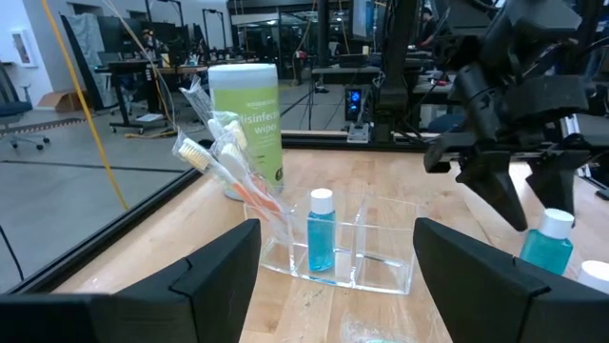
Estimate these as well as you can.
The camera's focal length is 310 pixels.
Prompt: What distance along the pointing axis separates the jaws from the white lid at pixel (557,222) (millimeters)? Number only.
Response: 119

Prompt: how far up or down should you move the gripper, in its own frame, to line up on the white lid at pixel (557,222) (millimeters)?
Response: down by 63

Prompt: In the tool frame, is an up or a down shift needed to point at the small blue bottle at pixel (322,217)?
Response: down

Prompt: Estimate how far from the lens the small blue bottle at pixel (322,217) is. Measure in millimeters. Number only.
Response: 315

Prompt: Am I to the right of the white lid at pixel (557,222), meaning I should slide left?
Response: no

